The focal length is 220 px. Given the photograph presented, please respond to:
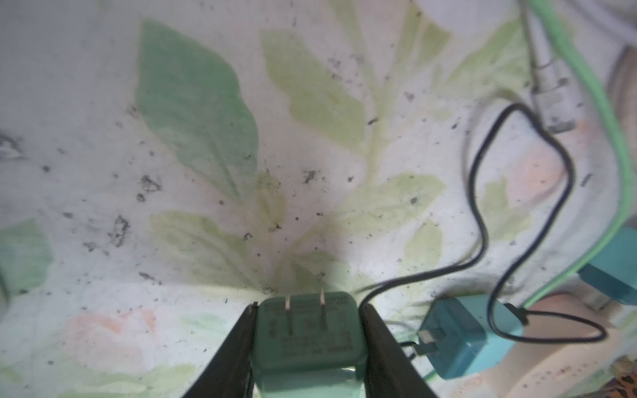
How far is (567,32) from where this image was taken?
0.278 ft

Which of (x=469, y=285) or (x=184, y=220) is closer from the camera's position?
(x=184, y=220)

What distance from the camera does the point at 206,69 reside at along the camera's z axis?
6.6cm

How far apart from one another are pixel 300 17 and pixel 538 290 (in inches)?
9.25

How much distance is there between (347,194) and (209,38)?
0.068m

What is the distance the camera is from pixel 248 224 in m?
0.090

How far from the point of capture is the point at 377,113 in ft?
0.270

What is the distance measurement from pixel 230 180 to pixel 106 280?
0.062 metres

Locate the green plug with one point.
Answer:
(307, 331)

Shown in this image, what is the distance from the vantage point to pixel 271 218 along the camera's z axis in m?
0.091

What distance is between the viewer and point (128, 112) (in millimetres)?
66

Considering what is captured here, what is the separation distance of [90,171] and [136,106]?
0.025 meters

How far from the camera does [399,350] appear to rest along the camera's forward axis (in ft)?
0.227

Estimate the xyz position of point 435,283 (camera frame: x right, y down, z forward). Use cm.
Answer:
(7.6, 5.2, 13.6)

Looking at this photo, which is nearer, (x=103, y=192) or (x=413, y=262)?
(x=103, y=192)

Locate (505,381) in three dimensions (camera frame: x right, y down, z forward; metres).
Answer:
(0.147, 0.134, 0.169)

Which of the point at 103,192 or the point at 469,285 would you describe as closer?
the point at 103,192

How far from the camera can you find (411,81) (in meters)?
0.080
